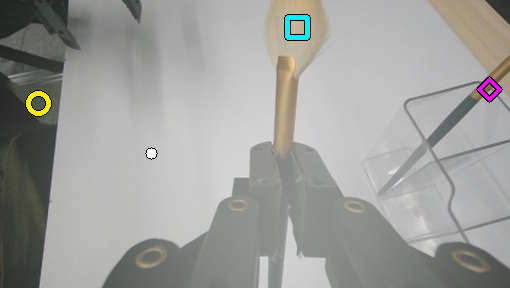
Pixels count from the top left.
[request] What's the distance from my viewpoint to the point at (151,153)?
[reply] 0.288 metres
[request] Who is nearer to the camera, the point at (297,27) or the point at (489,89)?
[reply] the point at (297,27)
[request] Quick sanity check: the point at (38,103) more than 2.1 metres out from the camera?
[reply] no
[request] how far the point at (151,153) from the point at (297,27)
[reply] 0.241 metres
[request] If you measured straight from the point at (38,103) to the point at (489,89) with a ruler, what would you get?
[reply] 1.407 metres
